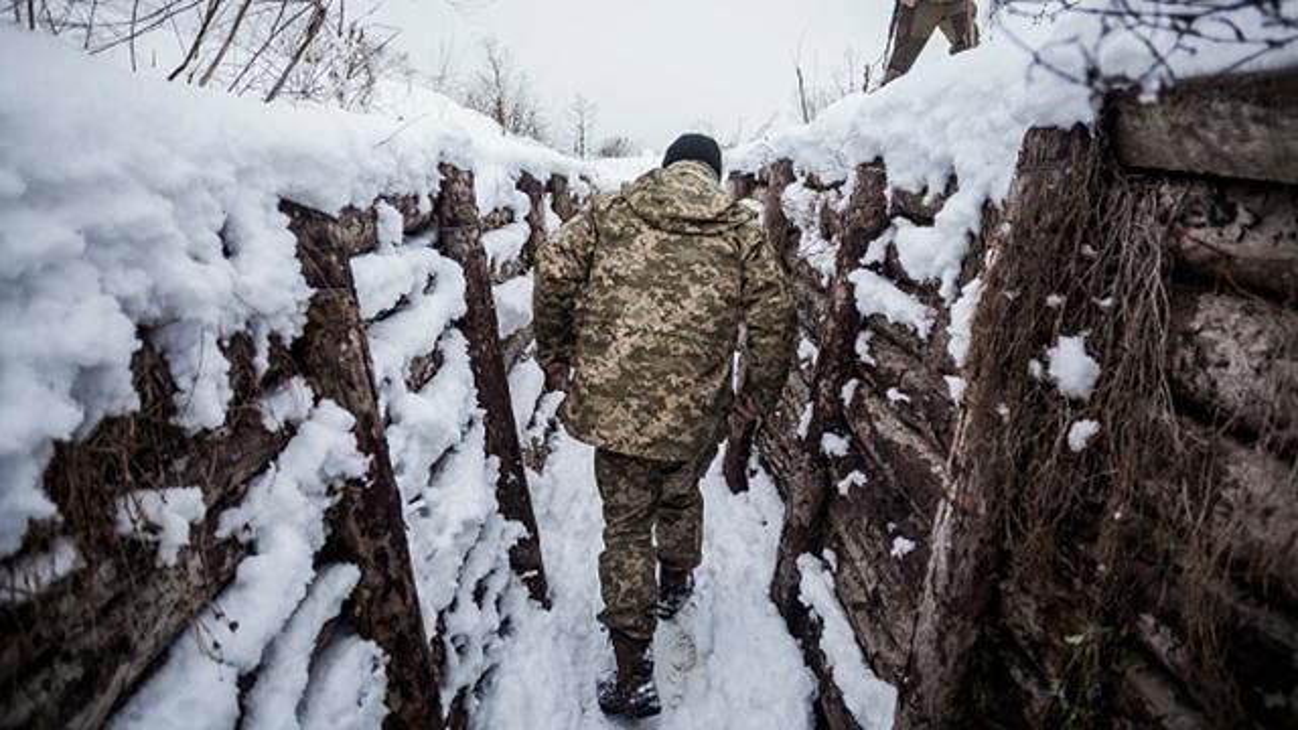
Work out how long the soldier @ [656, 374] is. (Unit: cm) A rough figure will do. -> It's 181 cm long.
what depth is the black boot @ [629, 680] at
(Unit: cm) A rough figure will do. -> It's 257 cm away.
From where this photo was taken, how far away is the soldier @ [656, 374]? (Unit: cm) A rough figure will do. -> The depth is 256 cm.
